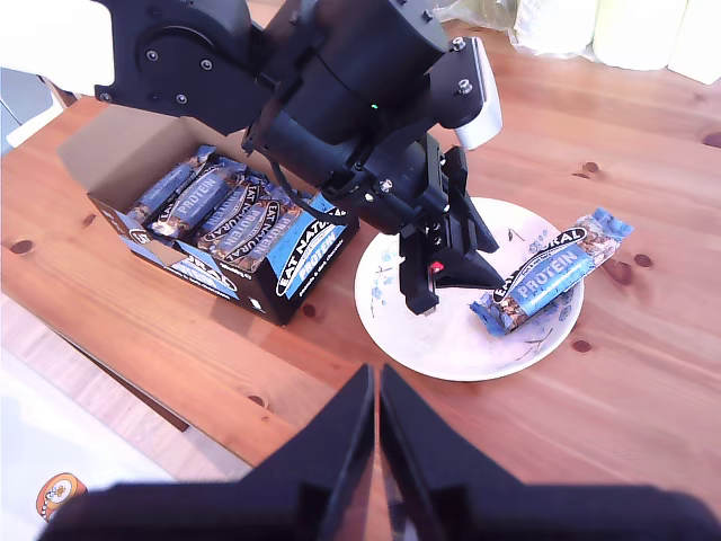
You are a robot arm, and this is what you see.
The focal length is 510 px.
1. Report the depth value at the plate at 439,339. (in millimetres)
444 mm.
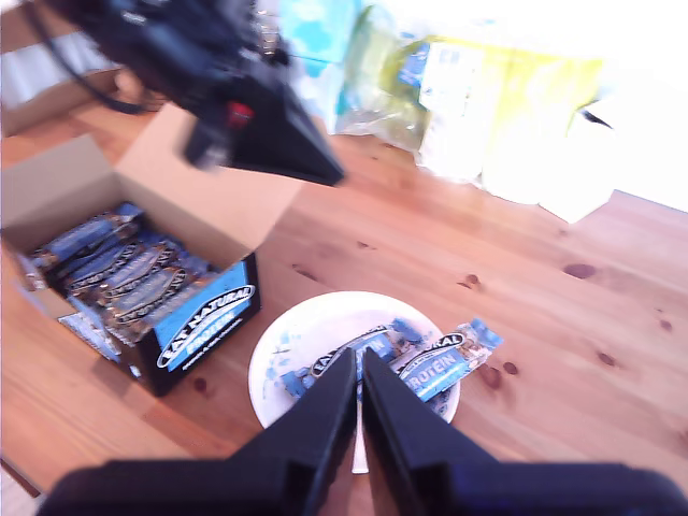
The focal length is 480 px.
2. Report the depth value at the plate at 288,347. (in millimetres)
487 mm.
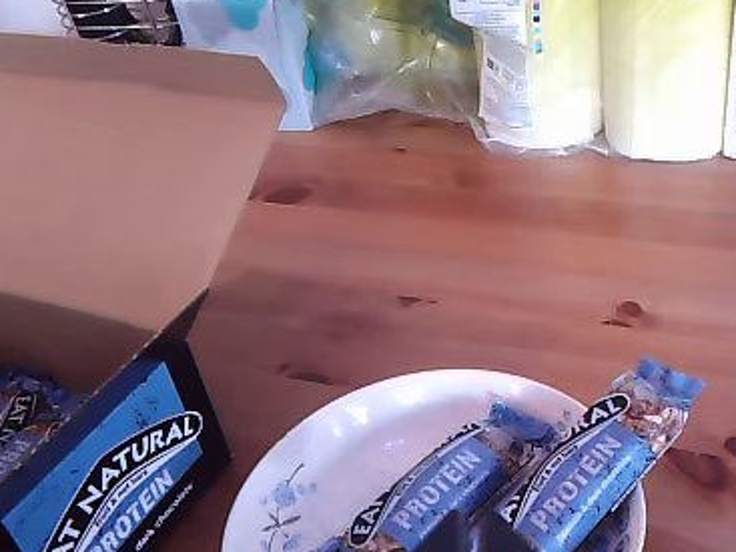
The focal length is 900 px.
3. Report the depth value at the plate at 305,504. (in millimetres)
452 mm.
